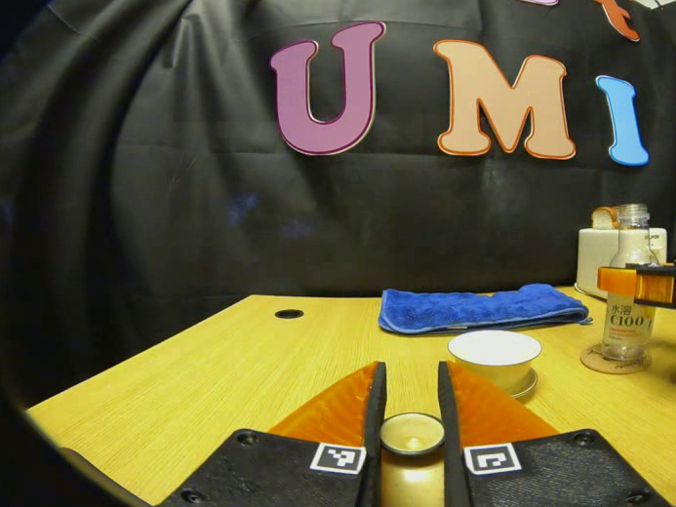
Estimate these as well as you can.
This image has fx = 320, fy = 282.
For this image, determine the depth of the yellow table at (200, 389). about 28.0 centimeters
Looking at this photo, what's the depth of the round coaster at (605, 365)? about 22.7 centimeters
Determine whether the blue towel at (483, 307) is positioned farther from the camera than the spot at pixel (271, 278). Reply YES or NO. NO
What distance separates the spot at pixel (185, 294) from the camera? about 68.2 centimeters
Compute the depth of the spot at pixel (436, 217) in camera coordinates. about 61.3 centimeters
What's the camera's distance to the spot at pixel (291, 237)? about 67.6 centimeters
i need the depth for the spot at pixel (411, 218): about 62.4 centimeters
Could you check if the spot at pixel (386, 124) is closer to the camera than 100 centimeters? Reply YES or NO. YES
